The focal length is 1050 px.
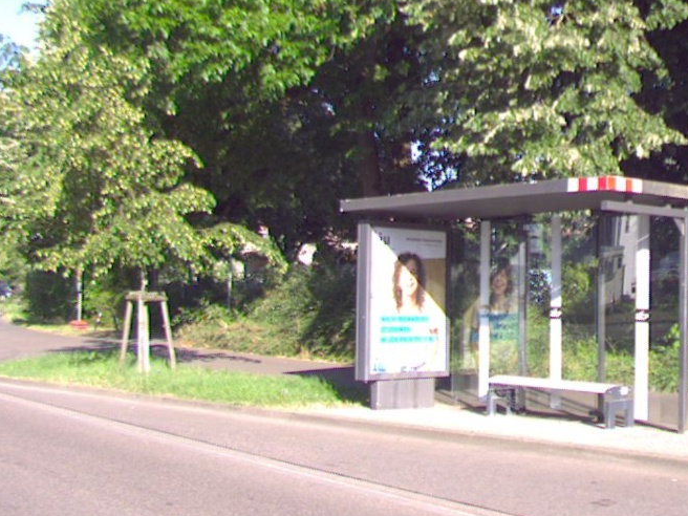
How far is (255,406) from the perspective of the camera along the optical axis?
44.3ft

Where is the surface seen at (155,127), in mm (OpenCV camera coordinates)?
(-2829, -1986, 17395)

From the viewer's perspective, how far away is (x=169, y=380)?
1741 cm

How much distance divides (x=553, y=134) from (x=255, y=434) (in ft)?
15.4

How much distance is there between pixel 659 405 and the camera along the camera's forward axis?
503 inches

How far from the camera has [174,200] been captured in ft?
56.3

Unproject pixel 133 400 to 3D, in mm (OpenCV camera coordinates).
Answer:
(-2788, 1900, 15348)

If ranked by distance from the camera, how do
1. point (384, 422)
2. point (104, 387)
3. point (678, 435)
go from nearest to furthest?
point (678, 435) → point (384, 422) → point (104, 387)

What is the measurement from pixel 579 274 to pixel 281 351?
7587 millimetres

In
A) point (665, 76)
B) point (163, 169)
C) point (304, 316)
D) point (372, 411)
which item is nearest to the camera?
point (372, 411)

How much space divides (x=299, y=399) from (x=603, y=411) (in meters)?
4.13

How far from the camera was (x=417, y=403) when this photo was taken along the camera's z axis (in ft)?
42.8

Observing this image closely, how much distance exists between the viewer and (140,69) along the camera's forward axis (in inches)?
616

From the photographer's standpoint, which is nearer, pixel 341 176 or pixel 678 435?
pixel 678 435

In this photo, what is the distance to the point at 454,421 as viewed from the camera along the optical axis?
11832mm

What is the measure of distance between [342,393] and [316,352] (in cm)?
633

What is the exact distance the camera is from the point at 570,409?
12.3 metres

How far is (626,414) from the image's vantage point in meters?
12.2

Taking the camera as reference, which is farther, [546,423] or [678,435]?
[546,423]

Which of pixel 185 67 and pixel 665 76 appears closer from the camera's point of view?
pixel 665 76

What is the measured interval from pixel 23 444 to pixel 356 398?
14.3ft

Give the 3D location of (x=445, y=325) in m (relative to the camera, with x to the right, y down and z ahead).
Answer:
(1.29, 0.84, 13.29)

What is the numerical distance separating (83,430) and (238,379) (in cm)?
509
